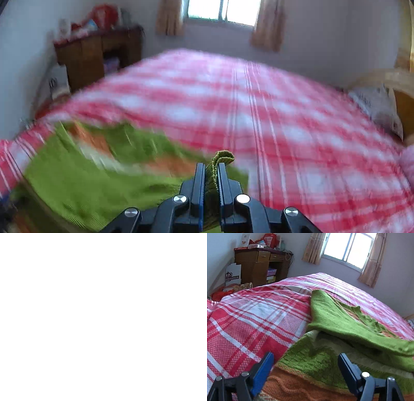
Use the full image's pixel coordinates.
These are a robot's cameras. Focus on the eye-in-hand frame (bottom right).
how much behind the spot at (366, 310) is the spot at (273, 256)
(in cm) Spell it out.
ninety-six centimetres
the depth at the spot at (288, 246)? (in cm) Spell it out.
one hundred eighty-six centimetres
i need the depth for the spot at (269, 390)
(in cm) Spell it out.
six centimetres
From this vantage point, how far off is the spot at (282, 253)? (in cm) Spell it out.
one hundred fifty-seven centimetres
The spot at (242, 279) is how far from the camera? (in cm) Spell it out.
one hundred twenty-four centimetres
What's the depth of the spot at (314, 344) in this frame? (in cm) Spell it out.
twelve centimetres
